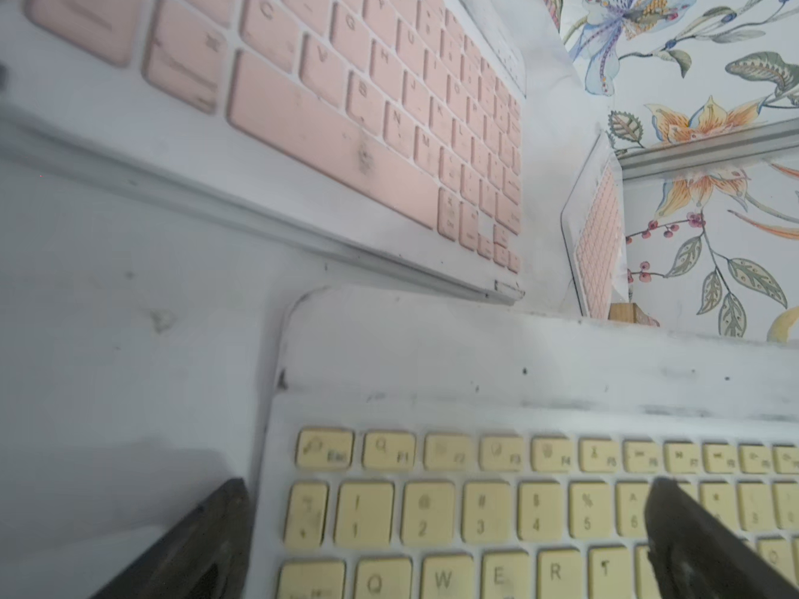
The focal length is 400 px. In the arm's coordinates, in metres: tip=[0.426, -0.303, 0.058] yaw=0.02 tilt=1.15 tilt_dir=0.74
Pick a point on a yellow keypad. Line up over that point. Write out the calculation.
Yellow keypad: at (322, 445)
Going straight down, the gripper lands at: (373, 485)
Offset right in the picture ≈ -0.010 m
Offset up in the picture ≈ 0.010 m
Picture right, in the arm's axes = (cos(yaw), sin(yaw)) = (cos(0.02), sin(0.02)) = (1.000, 0.020)
Picture up, in the arm's axes = (-sin(yaw), cos(yaw)) = (-0.020, 1.000)
Move = offset right × picture right + offset up × picture up = -0.010 × (1.000, 0.020) + 0.010 × (-0.020, 1.000) = (-0.010, 0.010) m
Target = tip + move = (0.426, -0.303) + (-0.010, 0.010) = (0.416, -0.293) m
Distance to move = √((-0.010)² + 0.010²) = 0.014 m
Lined up before moving (within 0.02 m)? 0.014 < 0.02, so yes
